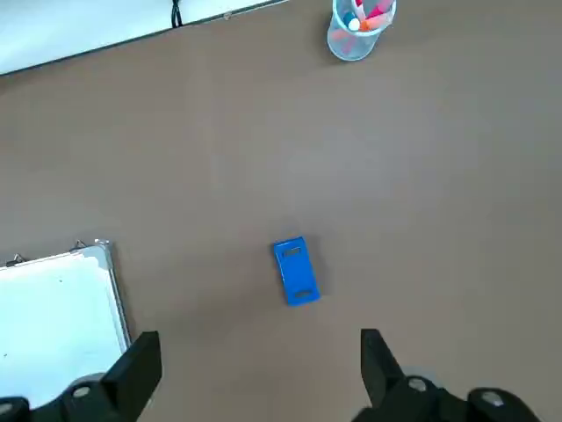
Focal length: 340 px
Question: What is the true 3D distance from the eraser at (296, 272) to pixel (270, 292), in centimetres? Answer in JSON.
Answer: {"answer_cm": 7.2}

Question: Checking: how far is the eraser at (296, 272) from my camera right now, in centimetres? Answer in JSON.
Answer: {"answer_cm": 55.7}

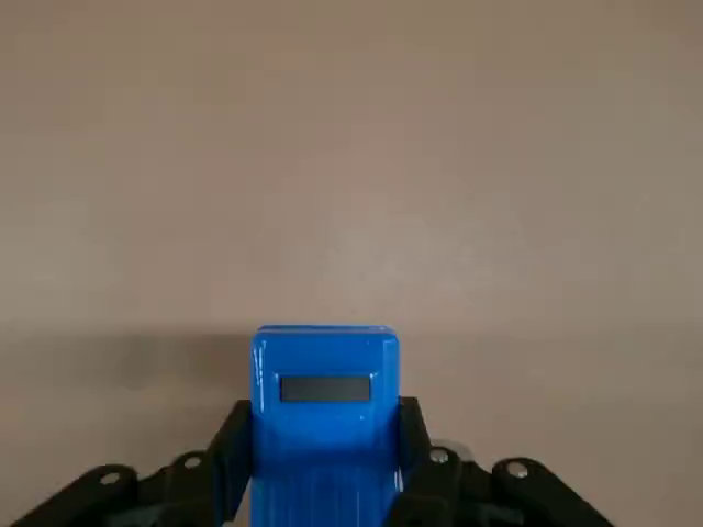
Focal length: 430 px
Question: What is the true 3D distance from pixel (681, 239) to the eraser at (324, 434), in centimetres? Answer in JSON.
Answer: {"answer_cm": 27.5}

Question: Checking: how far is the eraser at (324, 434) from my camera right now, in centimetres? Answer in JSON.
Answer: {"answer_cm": 14.1}

